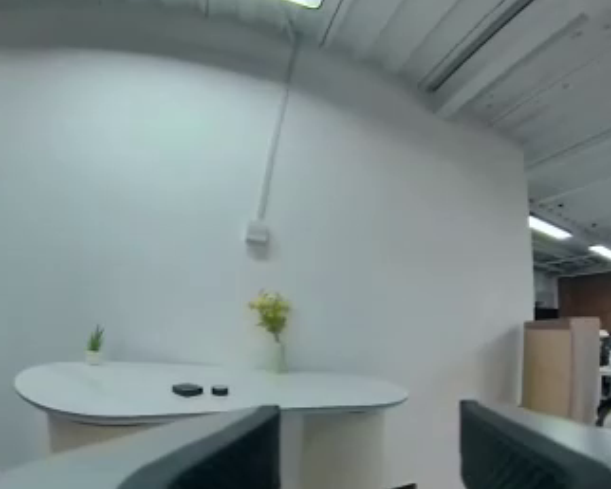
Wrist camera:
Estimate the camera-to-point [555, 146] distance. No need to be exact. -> 6 ft.
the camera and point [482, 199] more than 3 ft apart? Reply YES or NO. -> YES.
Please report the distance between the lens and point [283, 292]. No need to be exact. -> 4 ft.
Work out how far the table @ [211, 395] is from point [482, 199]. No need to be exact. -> 6 ft.
